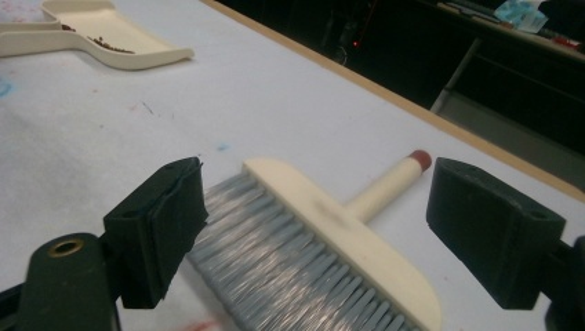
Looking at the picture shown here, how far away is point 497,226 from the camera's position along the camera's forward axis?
0.074 m

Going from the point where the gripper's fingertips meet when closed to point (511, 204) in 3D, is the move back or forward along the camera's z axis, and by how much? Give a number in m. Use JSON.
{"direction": "back", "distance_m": 0.042}

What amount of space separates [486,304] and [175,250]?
0.745 feet

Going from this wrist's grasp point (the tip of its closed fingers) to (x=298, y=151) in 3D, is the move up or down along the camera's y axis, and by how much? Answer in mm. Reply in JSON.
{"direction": "up", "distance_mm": 23}

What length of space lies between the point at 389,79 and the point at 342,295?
1.839 metres

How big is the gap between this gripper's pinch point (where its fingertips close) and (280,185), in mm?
101

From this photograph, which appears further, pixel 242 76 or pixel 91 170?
pixel 242 76

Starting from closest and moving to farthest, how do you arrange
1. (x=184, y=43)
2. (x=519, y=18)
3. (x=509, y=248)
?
(x=509, y=248), (x=184, y=43), (x=519, y=18)

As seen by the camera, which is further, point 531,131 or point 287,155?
point 531,131

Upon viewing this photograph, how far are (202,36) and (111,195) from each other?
13.06 inches

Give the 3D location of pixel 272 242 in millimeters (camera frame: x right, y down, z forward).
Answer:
(-11, 46, 182)

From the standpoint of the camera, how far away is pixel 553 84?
125.7cm

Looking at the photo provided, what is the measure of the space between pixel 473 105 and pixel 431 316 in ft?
5.249

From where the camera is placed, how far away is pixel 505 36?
0.894 meters

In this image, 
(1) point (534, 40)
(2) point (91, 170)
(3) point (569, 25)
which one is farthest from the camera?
(3) point (569, 25)

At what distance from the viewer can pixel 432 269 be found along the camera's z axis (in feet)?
0.727

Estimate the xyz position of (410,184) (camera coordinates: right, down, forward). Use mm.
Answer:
(108, 16, 270)

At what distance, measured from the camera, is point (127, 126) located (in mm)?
256

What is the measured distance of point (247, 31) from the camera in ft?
1.718

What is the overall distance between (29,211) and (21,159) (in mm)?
51

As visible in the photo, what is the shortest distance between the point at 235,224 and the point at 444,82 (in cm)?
163.6

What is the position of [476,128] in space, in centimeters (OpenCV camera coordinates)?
(94.4, -19.1, 151.5)

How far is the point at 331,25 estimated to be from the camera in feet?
5.753

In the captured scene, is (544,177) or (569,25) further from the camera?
(569,25)

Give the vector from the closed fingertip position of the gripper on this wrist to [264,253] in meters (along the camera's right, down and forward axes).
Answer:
(-0.025, 0.042, 0.062)

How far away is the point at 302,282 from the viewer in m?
0.166

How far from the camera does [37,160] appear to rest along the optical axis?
0.674 feet
